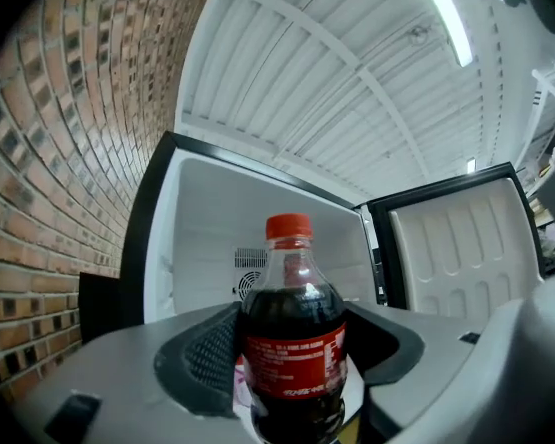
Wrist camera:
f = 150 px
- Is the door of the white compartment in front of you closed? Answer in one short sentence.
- No, the door is standing open.
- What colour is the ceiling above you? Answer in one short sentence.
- The ceiling is white.
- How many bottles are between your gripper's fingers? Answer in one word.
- One
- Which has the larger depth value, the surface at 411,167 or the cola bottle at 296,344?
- The surface at 411,167.
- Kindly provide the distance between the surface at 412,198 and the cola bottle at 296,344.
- 35.9 cm.
